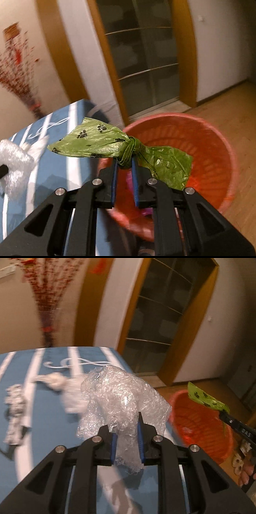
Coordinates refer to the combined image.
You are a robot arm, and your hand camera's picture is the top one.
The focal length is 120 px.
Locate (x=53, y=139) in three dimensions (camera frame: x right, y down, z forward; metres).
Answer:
(-0.231, 0.035, 0.323)

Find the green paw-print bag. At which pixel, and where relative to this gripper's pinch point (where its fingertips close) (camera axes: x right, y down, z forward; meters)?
(118, 147), offset (-0.008, -0.019, -0.017)

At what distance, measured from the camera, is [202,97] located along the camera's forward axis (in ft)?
4.75

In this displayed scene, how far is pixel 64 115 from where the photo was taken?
42.4 cm

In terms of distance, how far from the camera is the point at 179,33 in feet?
3.26

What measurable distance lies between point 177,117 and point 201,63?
53.73 inches

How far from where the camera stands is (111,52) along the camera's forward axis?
1.03 metres

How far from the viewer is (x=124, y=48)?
1.04 m

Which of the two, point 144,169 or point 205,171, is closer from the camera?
point 144,169

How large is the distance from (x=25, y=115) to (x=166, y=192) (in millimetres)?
1148

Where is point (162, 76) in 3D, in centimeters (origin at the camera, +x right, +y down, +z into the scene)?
(43.7, -64.0, 137.9)

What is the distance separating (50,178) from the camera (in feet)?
0.69

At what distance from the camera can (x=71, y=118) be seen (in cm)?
39.3

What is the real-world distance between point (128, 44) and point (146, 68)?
0.35 meters

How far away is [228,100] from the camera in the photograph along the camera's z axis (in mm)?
1453

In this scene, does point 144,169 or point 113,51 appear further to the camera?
point 113,51

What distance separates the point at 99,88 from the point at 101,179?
0.93m

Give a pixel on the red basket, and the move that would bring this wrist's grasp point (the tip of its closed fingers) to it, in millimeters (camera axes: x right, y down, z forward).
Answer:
[214,150], offset (205, 14, 100)

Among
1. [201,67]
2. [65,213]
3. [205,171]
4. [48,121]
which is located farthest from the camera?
[201,67]
